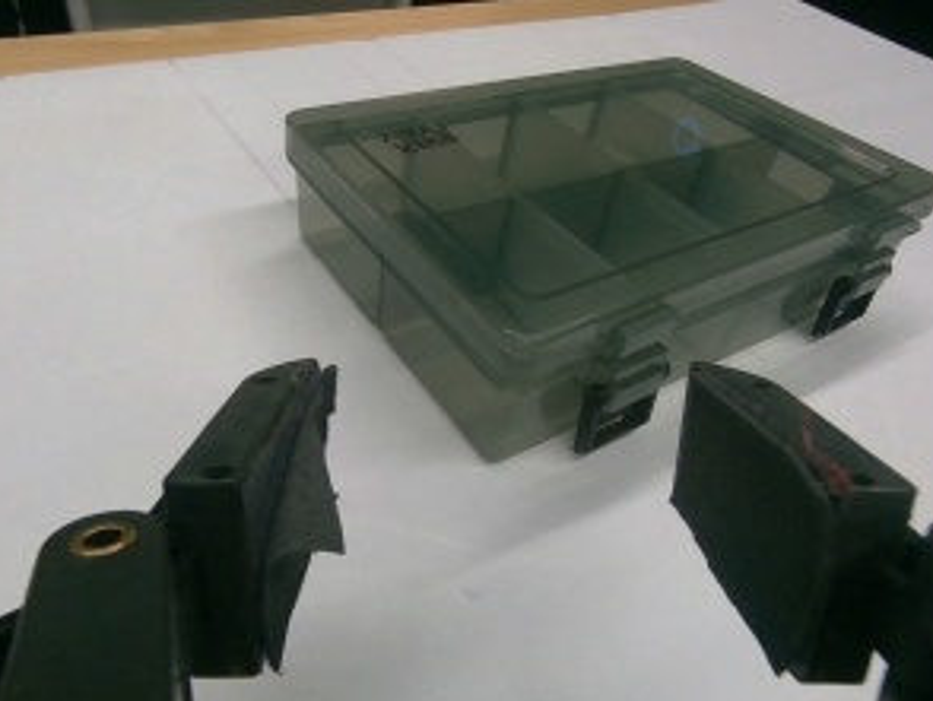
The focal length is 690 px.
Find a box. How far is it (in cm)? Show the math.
Location: (604, 207)
Endpoints: (347, 293), (932, 212)
Apparent size = sqrt((932 - 347)^2 + (293 - 212)^2) = 591 px
Actual size: about 21.2 cm
Depth = focal length * actual size / apparent size = 690 * 21.2 / 591 = 24.8 cm
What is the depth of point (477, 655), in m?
0.16
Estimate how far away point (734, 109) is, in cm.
29.1
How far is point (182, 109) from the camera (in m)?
0.33
